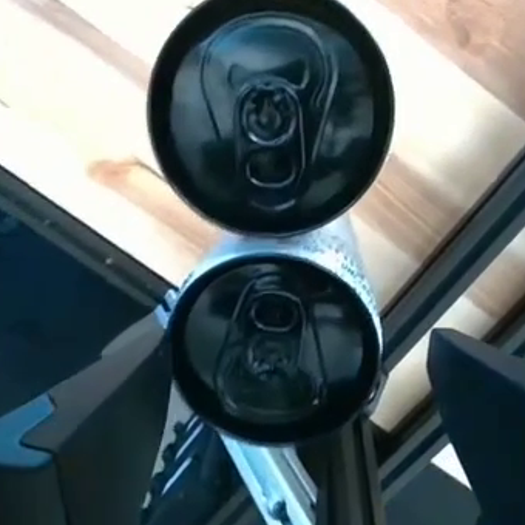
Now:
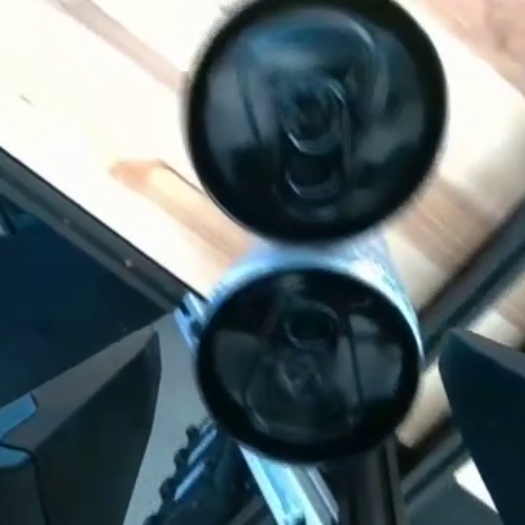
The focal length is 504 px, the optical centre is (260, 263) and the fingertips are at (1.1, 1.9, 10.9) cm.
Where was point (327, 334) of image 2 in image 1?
[292, 320]
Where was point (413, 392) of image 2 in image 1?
[374, 372]
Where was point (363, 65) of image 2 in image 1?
[315, 66]
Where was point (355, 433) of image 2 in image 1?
[321, 412]
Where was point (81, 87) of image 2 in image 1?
[55, 88]
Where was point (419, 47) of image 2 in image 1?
[365, 47]
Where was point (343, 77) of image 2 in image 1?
[296, 78]
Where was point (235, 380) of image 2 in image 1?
[206, 365]
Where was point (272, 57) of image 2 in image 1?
[229, 58]
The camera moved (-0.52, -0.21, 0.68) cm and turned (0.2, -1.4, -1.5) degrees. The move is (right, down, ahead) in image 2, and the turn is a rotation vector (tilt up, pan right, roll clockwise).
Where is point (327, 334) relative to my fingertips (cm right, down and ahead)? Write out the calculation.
Match in image 1: (292, 320)
Lens distortion: small
Without the rotation = (292, 320) rotated by (-0.2, 1.4, 1.5) degrees = (303, 323)
Parallax in x = 303 − 327 = -24 px
Pixels from centre = 303 − 260 = 43 px
Depth = (focal length × move right − pixels from centre × move ahead) / parallax = (504 × (-0.52) − 43 × 0.68) / (-24) = (-262.08 − 29.24) / (-24) = -291.32 / (-24) = 12.1 cm
Right of the camera = (x − centre x) × depth / focal length = (327 − 260) × 12.1 / 504 = 1.6 cm
Down from the camera = (y − centre y) × depth / focal length = (334 − 263) × 12.1 / 504 = 1.7 cm
From the fingertips = (right, down, depth) − fingertips = (1.6, 1.7, 12.1) − (1.1, 1.9, 10.9) = (0.5, -0.2, 1.2) cm
Is that point where the fingertips would close? maybe
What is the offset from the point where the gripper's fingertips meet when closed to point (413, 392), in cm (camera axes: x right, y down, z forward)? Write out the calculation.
Match in image 1: (374, 372)
Lens distortion: small
Without the rotation = (374, 372) rotated by (-0.2, 1.4, 1.5) degrees = (384, 378)
Parallax in x = 384 − 413 = -29 px
Pixels from centre = 384 − 260 = 124 px
Depth = (focal length × move right − pixels from centre × move ahead) / parallax = (504 × (-0.52) − 124 × 0.68) / (-29) = (-262.08 − 84.32) / (-29) = -346.4 / (-29) = 11.9 cm
Right of the camera = (x − centre x) × depth / focal length = (413 − 260) × 11.9 / 504 = 3.6 cm
Down from the camera = (y − centre y) × depth / focal length = (392 − 263) × 11.9 / 504 = 3.0 cm
From the fingertips = (right, down, depth) − fingertips = (3.6, 3.0, 11.9) − (1.1, 1.9, 10.9) = (2.5, 1.1, 1.0) cm
Is that point where the fingertips would close? maybe
